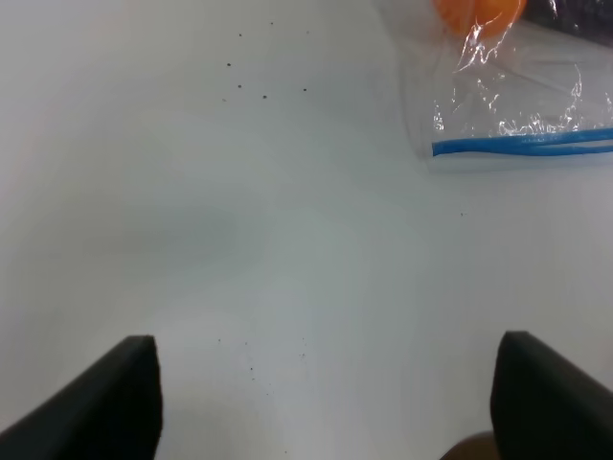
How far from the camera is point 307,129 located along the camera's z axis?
455 mm

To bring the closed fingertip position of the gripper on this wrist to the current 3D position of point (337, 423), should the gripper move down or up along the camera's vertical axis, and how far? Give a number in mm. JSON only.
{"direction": "down", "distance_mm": 84}

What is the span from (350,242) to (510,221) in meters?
0.12

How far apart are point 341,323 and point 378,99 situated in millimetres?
192

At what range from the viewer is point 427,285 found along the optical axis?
402 mm

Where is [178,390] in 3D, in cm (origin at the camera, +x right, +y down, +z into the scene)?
(-8.3, 9.7, 36.3)

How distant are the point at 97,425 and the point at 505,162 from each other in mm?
415

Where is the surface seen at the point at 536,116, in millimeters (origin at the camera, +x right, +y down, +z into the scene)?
(183, -95, 476)

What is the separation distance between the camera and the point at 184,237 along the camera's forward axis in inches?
16.26

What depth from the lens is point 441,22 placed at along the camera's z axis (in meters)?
0.51

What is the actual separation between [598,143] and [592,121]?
2.1 cm

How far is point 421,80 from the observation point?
484 millimetres

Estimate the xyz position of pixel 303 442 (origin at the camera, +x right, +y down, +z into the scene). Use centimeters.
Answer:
(-0.5, 12.4, 34.7)

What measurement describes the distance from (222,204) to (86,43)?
0.18 metres

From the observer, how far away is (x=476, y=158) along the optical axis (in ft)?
1.49

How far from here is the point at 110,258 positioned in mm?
404

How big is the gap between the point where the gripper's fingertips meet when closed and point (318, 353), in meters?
0.26

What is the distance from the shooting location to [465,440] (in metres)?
0.35

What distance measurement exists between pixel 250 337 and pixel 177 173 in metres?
0.14

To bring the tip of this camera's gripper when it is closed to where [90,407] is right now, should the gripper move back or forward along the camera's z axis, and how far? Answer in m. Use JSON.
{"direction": "back", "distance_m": 0.032}

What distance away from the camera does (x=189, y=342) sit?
378mm

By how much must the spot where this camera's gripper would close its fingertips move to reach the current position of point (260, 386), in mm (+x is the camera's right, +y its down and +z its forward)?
(-36, 66, 241)
